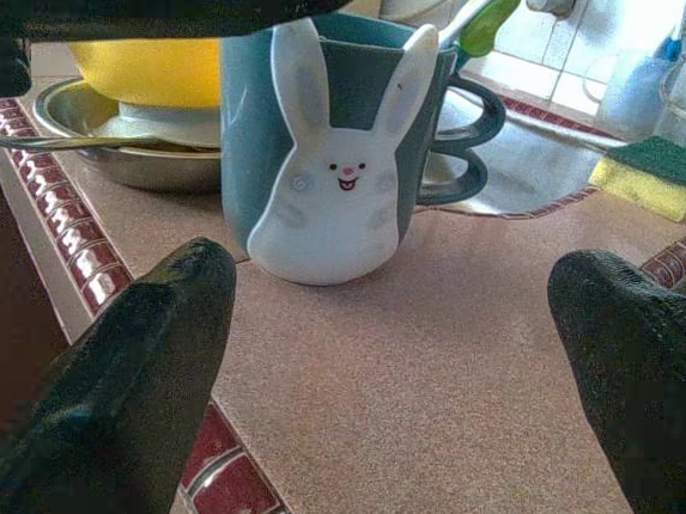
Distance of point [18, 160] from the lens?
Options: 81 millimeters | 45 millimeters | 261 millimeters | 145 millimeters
261 millimeters
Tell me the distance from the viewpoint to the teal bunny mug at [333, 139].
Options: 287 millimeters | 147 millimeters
147 millimeters
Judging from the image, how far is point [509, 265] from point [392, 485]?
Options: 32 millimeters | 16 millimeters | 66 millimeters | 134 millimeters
134 millimeters
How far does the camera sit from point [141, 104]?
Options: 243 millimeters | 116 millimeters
243 millimeters
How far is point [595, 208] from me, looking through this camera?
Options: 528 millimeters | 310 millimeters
310 millimeters
